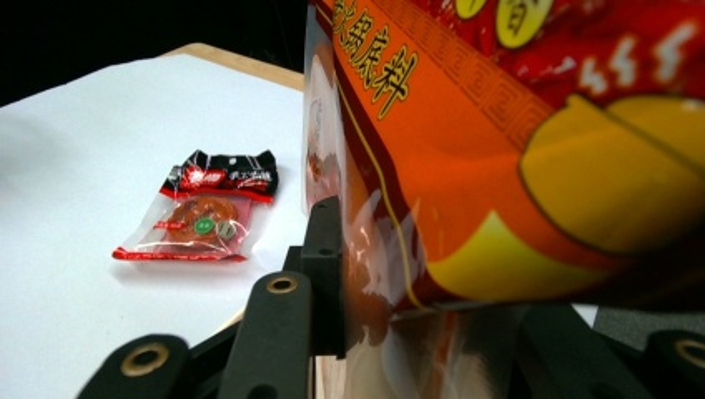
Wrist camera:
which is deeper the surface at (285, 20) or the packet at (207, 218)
surface at (285, 20)
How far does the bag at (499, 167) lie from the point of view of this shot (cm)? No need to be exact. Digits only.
4
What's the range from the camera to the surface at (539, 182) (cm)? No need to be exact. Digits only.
4
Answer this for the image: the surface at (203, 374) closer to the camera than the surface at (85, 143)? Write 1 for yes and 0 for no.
1
